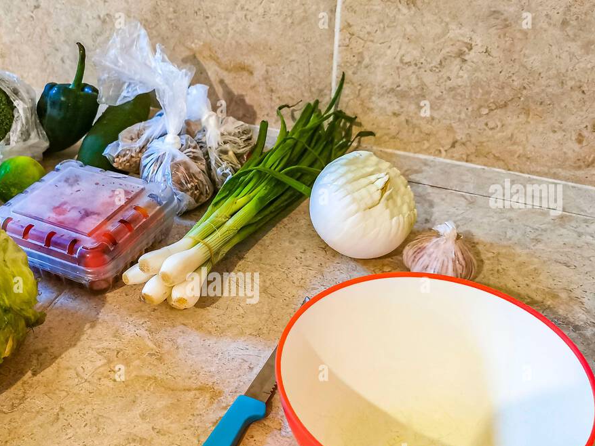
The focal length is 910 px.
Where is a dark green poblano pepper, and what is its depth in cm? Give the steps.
Pixel: (67, 108)
Opposite edges: (54, 152), (84, 47)
Apparent size = sqrt((84 - 54)**2 + (152 - 47)**2) = 109 px
Real size ~ 11.1 cm
Depth = focal length * real size / apparent size = 910 * 11.1 / 109 = 92.7 cm
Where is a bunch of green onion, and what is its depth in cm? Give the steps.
Pixel: (247, 200)
Opposite edges: (145, 299), (344, 79)
Apparent size = sqrt((344 - 145)**2 + (299 - 79)**2) = 297 px
Real size ~ 26.5 cm
Depth = focal length * real size / apparent size = 910 * 26.5 / 297 = 81.2 cm
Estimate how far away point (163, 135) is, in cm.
89.7
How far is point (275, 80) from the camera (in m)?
0.929
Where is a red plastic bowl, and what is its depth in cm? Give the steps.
Pixel: (435, 397)
Opposite edges: (279, 355), (591, 440)
Apparent size = sqrt((591 - 279)**2 + (440 - 355)**2) = 323 px
Real size ~ 22.8 cm
Depth = focal length * real size / apparent size = 910 * 22.8 / 323 = 64.2 cm
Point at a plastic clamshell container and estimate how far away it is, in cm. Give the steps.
Pixel: (89, 222)
Opposite edges: (2, 227), (175, 215)
Apparent size = sqrt((175 - 2)**2 + (227 - 215)**2) = 173 px
Real size ~ 14.9 cm
Depth = focal length * real size / apparent size = 910 * 14.9 / 173 = 78.4 cm
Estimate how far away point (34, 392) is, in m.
0.688
